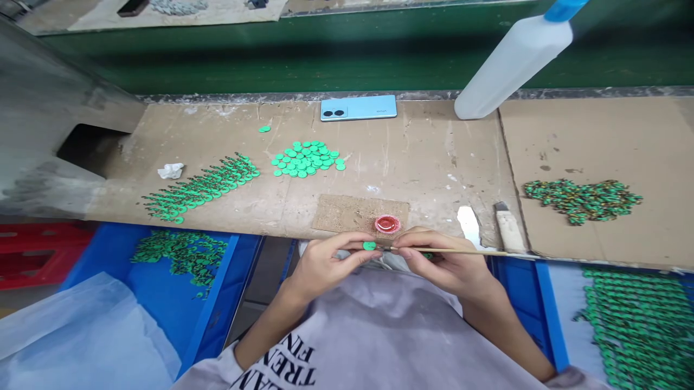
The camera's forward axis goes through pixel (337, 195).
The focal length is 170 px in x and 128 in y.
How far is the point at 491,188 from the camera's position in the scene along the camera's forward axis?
0.30 meters

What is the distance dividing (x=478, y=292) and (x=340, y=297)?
0.22m

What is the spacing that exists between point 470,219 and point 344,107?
1.241ft

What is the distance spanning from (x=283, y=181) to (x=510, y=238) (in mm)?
405

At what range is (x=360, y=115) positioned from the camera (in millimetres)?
364

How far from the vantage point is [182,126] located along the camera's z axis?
1.355ft

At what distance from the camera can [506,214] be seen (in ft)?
0.92

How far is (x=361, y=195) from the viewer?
319 millimetres

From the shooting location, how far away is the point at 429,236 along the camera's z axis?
172 mm

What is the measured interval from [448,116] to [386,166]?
0.19 metres

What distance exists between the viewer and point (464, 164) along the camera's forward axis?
320 mm

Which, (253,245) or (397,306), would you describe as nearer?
(397,306)

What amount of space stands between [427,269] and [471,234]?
17.2 cm

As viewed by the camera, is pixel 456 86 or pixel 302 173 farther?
pixel 456 86

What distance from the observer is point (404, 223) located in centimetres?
29.8

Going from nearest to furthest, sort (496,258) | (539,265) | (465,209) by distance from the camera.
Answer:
(465,209)
(539,265)
(496,258)

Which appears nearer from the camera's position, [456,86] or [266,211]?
[266,211]

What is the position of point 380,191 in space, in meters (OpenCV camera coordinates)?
(0.079, -0.009, 0.319)

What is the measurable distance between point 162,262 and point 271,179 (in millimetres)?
553

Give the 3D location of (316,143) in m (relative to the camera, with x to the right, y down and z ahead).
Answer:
(-0.045, -0.142, 0.362)

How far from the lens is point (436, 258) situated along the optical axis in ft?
0.65

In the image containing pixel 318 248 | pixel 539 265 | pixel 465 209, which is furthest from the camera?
pixel 539 265

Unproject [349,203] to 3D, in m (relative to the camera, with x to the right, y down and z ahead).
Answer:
(0.022, 0.020, 0.315)
